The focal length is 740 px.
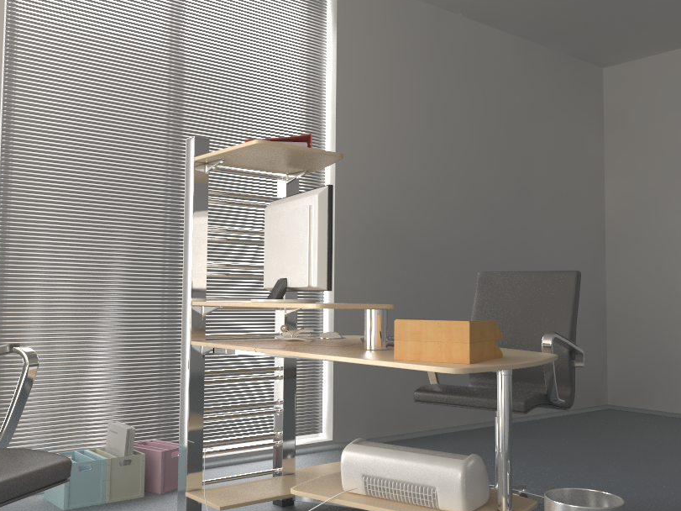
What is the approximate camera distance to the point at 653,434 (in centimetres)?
523

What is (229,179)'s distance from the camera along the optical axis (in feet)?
13.8

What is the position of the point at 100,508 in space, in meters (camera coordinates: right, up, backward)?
(-1.03, -1.08, -3.15)

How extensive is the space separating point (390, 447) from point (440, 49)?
11.9 ft

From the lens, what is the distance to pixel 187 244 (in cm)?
303

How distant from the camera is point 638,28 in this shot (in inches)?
227

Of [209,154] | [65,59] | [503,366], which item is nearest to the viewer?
[503,366]

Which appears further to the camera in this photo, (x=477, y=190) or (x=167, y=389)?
(x=477, y=190)

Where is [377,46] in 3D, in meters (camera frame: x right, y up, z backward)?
(0.24, 1.38, -4.92)

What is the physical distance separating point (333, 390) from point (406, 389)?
0.63m

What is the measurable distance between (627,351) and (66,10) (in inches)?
202

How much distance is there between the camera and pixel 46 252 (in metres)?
3.52

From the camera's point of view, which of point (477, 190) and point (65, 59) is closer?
point (65, 59)

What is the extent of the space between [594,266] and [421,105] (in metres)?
2.39

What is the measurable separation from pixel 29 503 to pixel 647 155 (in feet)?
17.7

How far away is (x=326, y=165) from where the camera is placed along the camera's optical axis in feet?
10.2

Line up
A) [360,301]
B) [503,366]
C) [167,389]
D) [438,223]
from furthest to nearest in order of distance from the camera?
[438,223] → [360,301] → [167,389] → [503,366]

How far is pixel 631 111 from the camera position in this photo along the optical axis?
6.50m

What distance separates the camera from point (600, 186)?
662 centimetres

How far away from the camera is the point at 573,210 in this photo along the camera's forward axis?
249 inches

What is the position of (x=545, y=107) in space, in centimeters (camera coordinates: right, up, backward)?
(167, 121, -612)

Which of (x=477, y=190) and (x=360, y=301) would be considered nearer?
(x=360, y=301)

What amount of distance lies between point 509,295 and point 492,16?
9.21ft
